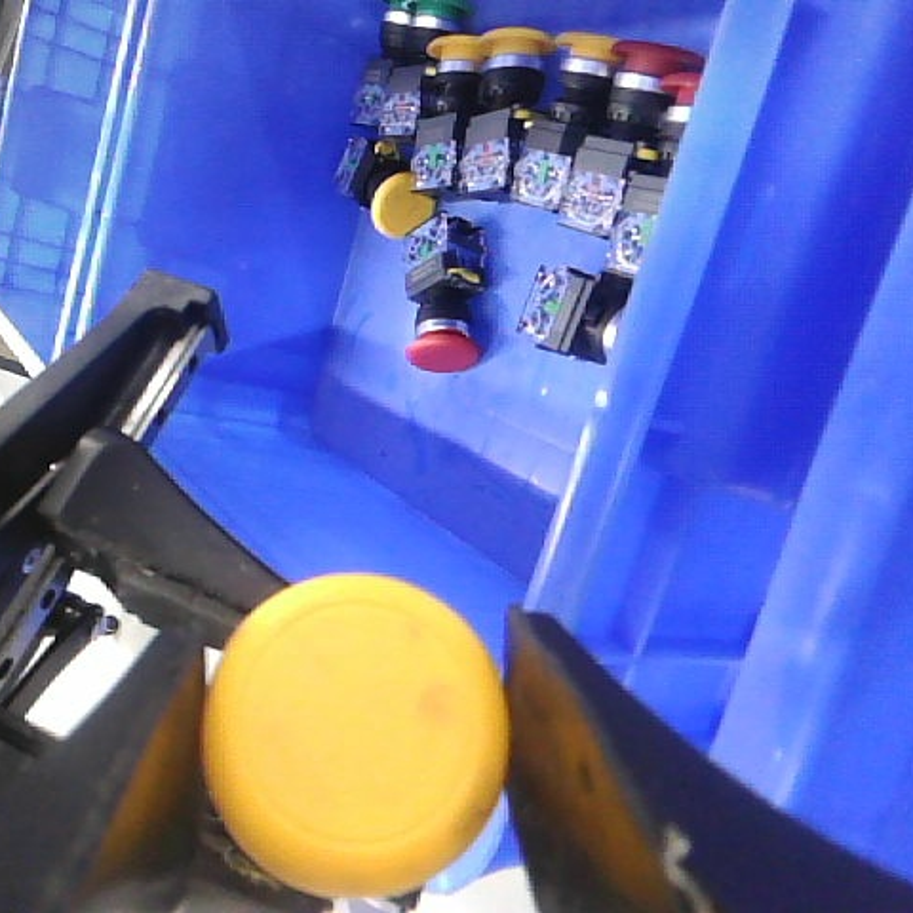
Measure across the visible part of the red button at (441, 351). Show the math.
Real size ≈ 3.9 cm
Edge pixels: (406, 351), (480, 351)
Size in pixels = 480 - 406 = 74 px
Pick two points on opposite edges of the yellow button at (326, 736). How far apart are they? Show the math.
Real size ≈ 3.3 cm
Edge pixels: (204, 736), (506, 736)
Size in pixels = 506 - 204 = 302 px
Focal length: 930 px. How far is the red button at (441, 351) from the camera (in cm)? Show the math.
Distance = focal length * real size / size in pixels = 930 * 3.9 / 74 = 49.0 cm
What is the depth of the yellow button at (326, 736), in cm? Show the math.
Distance = focal length * real size / size in pixels = 930 * 3.3 / 302 = 10.2 cm
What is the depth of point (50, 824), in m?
0.074
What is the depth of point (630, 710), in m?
0.089
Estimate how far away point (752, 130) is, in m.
0.176
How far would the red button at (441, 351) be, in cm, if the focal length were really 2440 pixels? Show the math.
Distance = focal length * real size / size in pixels = 2440 * 3.9 / 74 = 128.6 cm
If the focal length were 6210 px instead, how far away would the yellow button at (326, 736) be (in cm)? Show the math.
Distance = focal length * real size / size in pixels = 6210 * 3.3 / 302 = 67.9 cm
